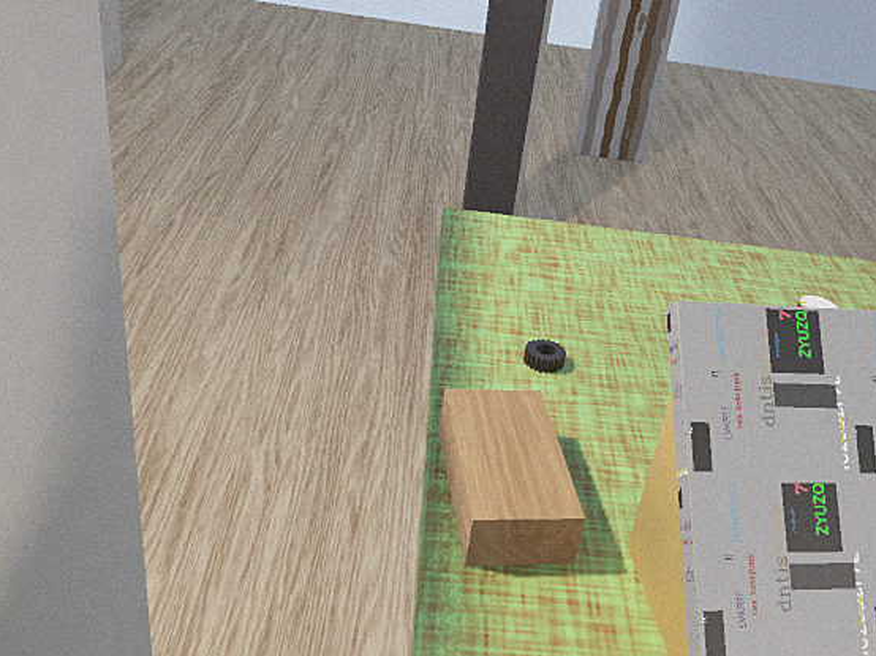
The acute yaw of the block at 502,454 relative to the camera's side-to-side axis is 83 deg.
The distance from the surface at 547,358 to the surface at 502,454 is 144 millimetres.
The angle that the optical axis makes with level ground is 31 deg.
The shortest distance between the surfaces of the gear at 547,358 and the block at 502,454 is 70 millimetres.
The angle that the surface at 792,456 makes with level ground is 42 deg.
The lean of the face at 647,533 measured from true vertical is 0 deg.
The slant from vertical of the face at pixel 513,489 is 90 deg.
